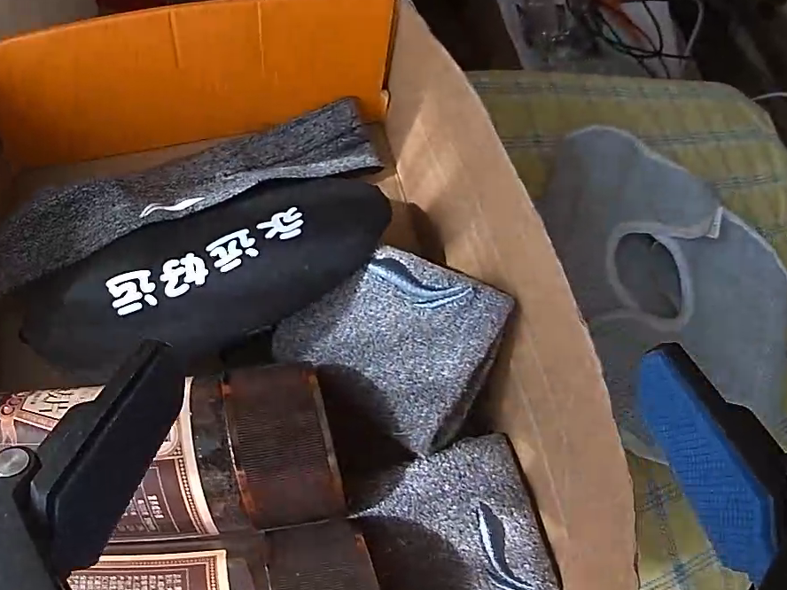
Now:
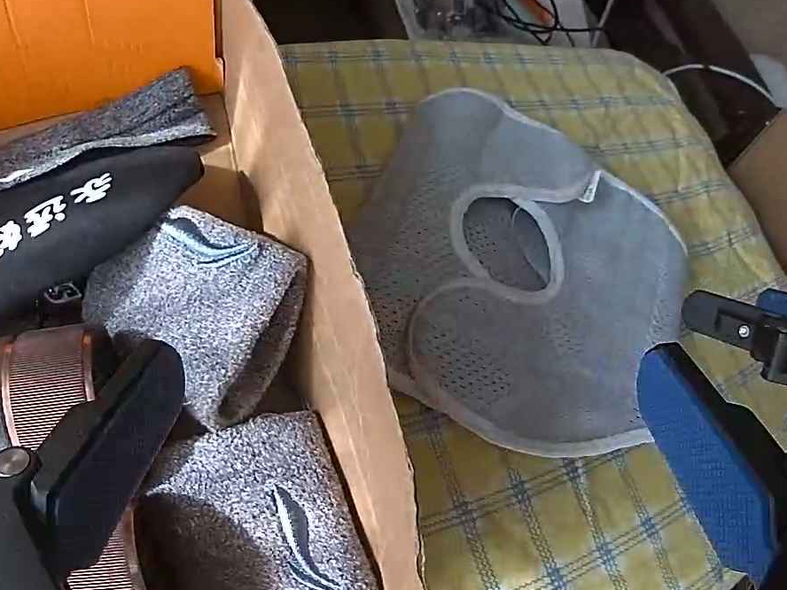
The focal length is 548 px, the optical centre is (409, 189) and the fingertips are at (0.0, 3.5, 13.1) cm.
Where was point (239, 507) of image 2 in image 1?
[446, 524]
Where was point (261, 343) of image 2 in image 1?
[473, 377]
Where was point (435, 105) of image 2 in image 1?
[581, 142]
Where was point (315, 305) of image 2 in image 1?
[519, 340]
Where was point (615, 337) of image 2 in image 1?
[737, 362]
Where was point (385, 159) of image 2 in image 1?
[540, 193]
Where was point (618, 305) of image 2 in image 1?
[737, 332]
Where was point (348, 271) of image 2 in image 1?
[571, 315]
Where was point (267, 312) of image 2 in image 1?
[483, 349]
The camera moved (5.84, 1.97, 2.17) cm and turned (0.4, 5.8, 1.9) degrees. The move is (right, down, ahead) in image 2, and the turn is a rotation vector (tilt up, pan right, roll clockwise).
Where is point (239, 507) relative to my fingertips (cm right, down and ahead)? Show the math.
Same point in image 1: (446, 524)
Lens distortion: too large to triangulate
Estimated depth ≈ 15.9 cm
Right of the camera ≈ -5.8 cm
Down from the camera ≈ 11.0 cm
Offset = (right, down, depth) − fingertips = (-5.8, 11.0, 15.9) − (0.0, 3.5, 13.1) = (-5.8, 7.5, 2.8) cm
Between the fingers? no
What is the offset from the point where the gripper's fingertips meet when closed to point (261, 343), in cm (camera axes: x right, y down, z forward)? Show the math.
Same point in image 1: (473, 377)
Lens distortion: small
Corrected for the turn = (473, 377) rotated by (-0.4, -5.8, -1.9) degrees = (424, 379)
Shift in x = 424 − 261 = 163 px
Pixels from centre = 424 − 409 = 15 px
Depth = (focal length × move right − pixels from centre × move ahead) ÷ shift = (548 × 5.84 − 15 × 2.17) ÷ 163 = (3200.32 − 32.55) ÷ 163 = 3167.77 ÷ 163 = 19.4 cm
Right of the camera ≈ -5.6 cm
Down from the camera ≈ 5.8 cm
Offset = (right, down, depth) − fingertips = (-5.6, 5.8, 19.4) − (0.0, 3.5, 13.1) = (-5.6, 2.3, 6.3) cm
Between the fingers? no
